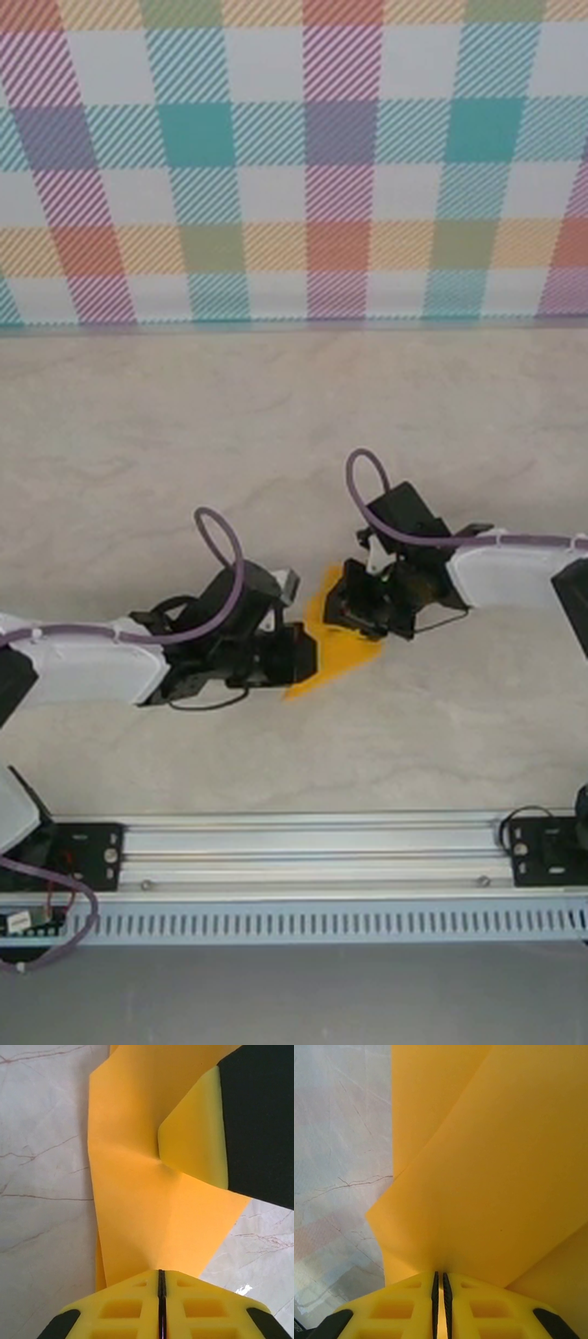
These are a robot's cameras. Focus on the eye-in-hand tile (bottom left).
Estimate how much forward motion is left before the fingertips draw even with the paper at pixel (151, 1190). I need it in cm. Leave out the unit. 2.5
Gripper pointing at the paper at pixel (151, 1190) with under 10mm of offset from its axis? No
